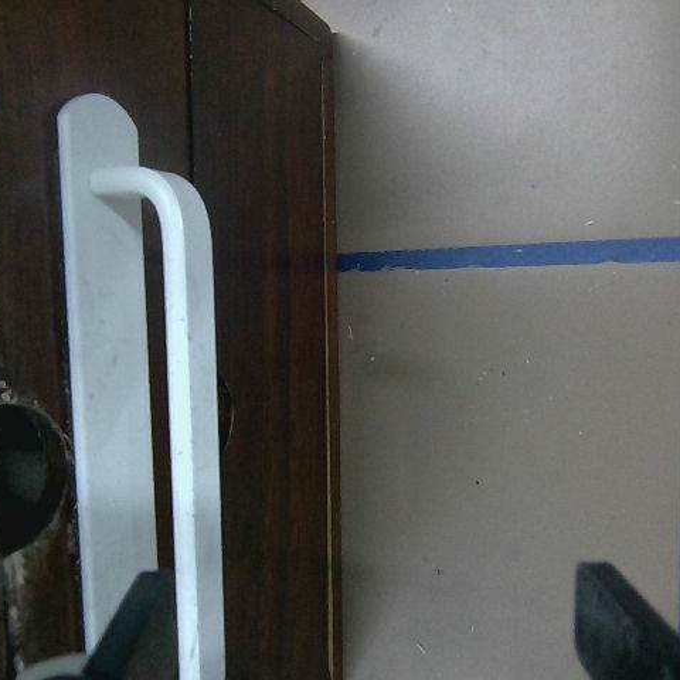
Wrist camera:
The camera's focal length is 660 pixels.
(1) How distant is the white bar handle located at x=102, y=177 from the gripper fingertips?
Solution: 12.7 cm
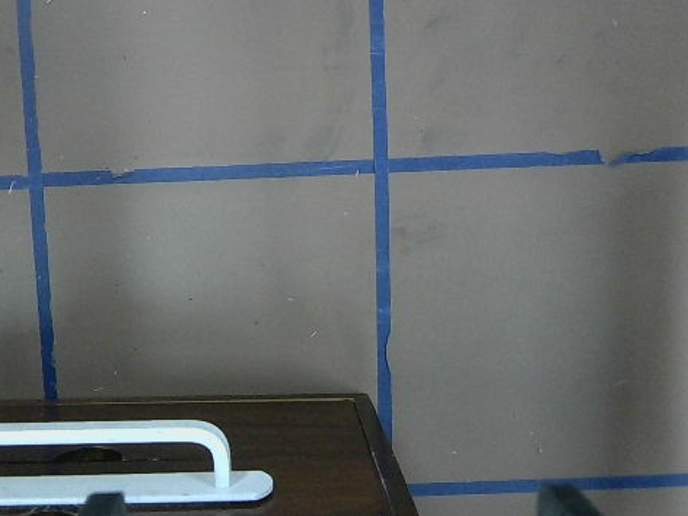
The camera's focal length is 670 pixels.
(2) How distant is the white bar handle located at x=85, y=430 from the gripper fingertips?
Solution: 20.4 cm
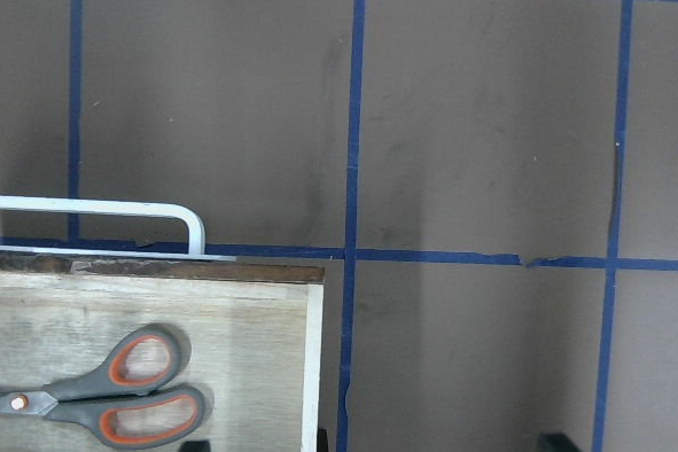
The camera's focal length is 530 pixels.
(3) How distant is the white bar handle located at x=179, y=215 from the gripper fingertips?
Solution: 21.5 cm
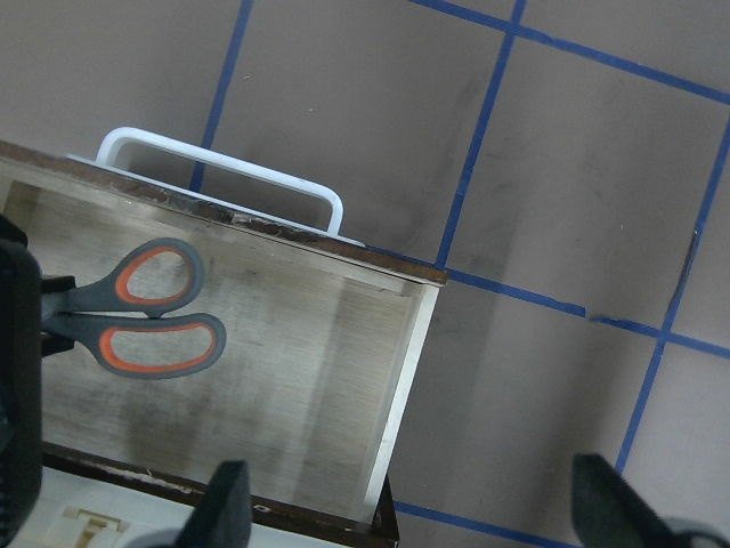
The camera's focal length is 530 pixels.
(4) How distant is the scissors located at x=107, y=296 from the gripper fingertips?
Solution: 18.3 cm
